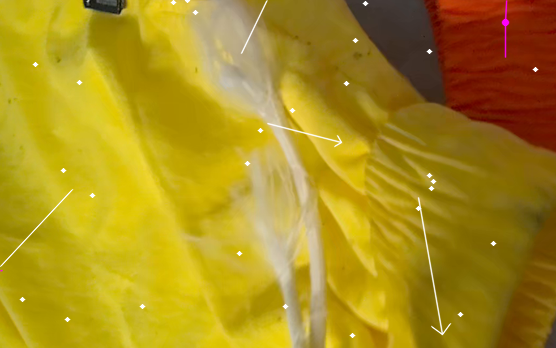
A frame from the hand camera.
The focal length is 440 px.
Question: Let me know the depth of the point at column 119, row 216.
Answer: I'd estimate 294 mm.

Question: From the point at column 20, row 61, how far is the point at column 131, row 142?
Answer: The distance is about 122 mm.

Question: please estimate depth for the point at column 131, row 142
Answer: Roughly 267 mm from the viewpoint.

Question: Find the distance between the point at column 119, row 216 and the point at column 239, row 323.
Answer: About 111 mm, straight-line.

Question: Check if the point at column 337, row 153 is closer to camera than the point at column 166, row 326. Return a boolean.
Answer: True

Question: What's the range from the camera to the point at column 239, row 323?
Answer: It's roughly 219 mm from the lens.

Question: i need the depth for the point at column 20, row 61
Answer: Estimated at 340 mm.

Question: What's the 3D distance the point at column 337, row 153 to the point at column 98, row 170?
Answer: Straight line: 196 mm.

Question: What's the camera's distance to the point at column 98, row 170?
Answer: Its depth is about 303 mm.

